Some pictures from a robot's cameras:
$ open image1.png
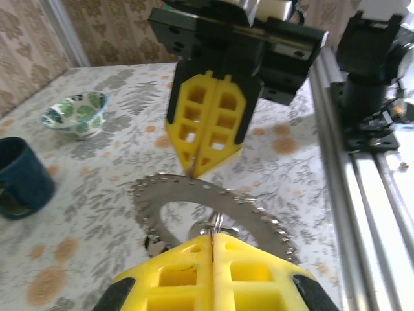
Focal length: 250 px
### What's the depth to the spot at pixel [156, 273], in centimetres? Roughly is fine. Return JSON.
{"value_cm": 7}

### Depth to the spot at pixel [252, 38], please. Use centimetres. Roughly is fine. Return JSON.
{"value_cm": 14}

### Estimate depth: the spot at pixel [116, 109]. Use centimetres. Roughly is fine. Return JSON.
{"value_cm": 56}

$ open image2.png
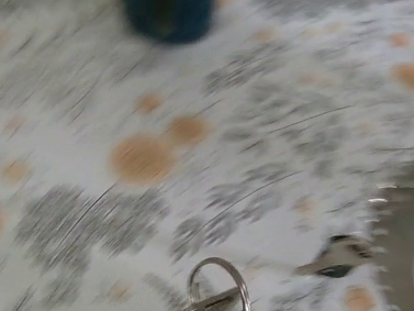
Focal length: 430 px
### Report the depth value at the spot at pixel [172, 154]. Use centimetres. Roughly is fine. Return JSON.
{"value_cm": 29}

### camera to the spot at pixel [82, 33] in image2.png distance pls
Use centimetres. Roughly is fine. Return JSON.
{"value_cm": 37}

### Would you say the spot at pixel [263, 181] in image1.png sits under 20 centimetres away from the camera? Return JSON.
{"value": false}

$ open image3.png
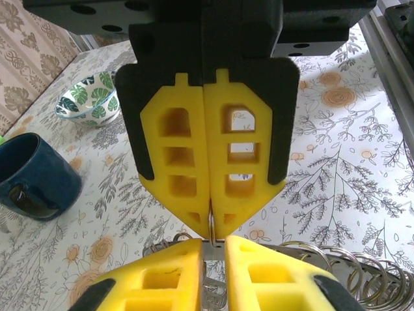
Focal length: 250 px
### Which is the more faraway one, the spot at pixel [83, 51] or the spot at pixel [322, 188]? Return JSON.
{"value": "spot at pixel [83, 51]"}

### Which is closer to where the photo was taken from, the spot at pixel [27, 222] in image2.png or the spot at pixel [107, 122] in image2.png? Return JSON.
{"value": "spot at pixel [27, 222] in image2.png"}

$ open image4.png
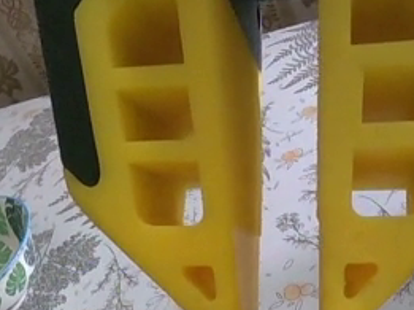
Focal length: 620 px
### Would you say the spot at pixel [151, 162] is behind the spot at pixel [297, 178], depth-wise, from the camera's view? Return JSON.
{"value": false}

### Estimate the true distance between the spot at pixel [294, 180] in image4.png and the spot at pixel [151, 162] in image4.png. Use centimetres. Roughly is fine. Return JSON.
{"value_cm": 38}

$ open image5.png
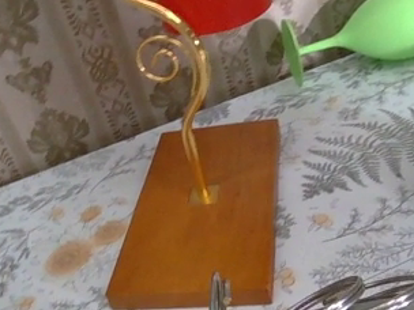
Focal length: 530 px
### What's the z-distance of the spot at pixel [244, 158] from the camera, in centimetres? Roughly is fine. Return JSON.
{"value_cm": 48}

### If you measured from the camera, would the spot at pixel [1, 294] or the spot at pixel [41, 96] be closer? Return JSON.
{"value": "spot at pixel [1, 294]"}

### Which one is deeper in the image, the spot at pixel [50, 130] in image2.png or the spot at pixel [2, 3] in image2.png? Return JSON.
{"value": "spot at pixel [2, 3] in image2.png"}

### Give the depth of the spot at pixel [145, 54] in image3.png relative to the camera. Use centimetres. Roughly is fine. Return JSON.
{"value_cm": 7}

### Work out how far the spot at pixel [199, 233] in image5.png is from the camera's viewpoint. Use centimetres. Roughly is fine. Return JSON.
{"value_cm": 41}

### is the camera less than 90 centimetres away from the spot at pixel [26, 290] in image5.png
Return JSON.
{"value": true}

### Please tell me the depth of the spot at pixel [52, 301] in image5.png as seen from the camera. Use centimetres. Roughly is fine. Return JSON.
{"value_cm": 41}

